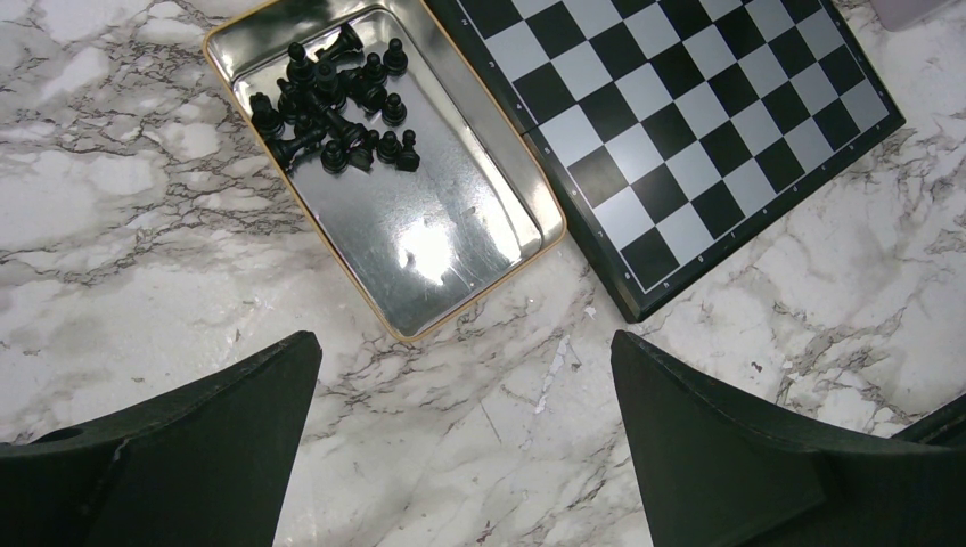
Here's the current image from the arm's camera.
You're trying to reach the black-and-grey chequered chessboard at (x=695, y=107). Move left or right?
right
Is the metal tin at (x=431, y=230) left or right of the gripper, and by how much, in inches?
left by 1.1 inches
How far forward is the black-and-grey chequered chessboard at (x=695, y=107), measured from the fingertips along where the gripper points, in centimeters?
22.8 centimeters
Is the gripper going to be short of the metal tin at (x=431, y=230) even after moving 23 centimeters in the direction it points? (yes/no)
no
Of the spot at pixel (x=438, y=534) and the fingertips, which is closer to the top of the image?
the fingertips
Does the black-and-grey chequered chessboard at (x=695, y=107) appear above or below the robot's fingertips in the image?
above
